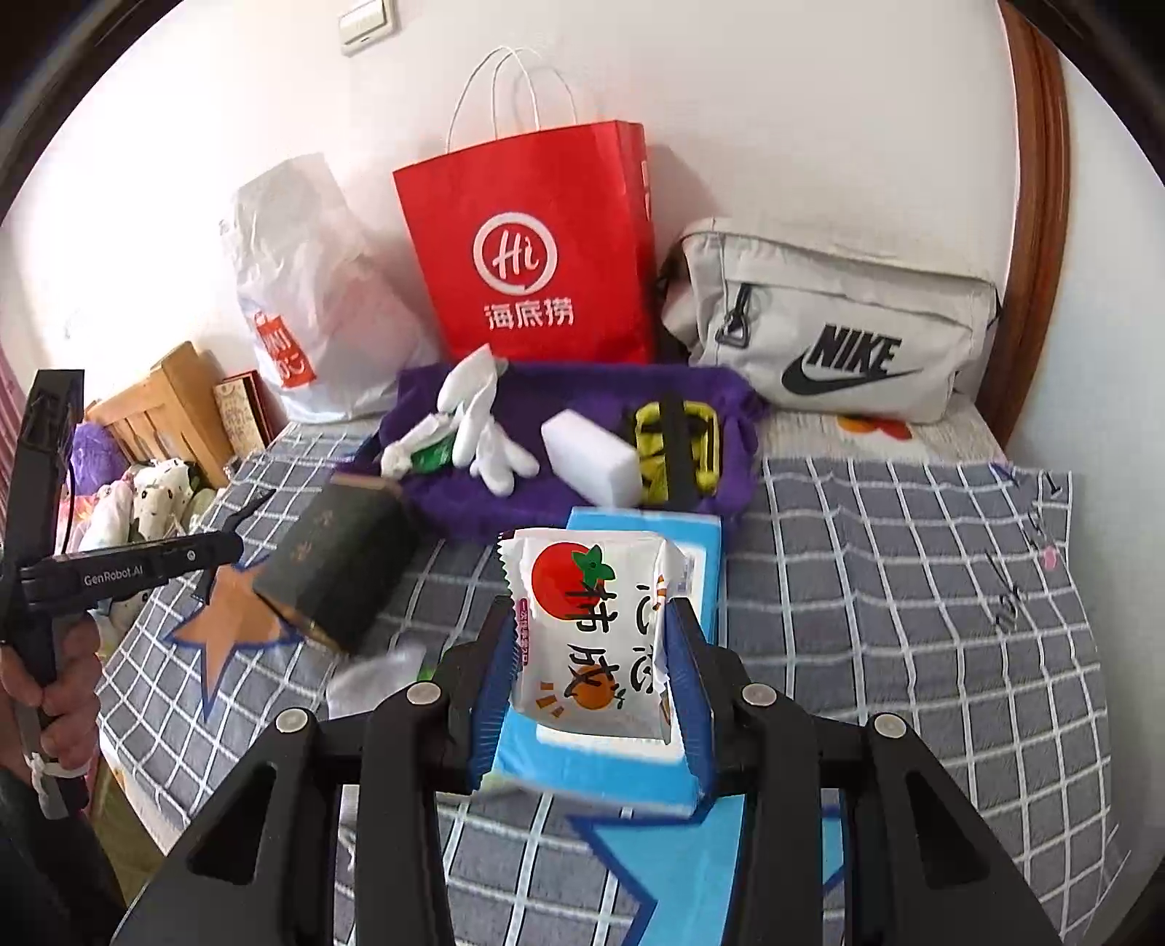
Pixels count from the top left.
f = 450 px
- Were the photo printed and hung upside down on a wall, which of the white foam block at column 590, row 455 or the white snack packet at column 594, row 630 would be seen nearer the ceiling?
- the white snack packet
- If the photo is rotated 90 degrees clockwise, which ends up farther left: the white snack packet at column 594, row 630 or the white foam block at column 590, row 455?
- the white snack packet
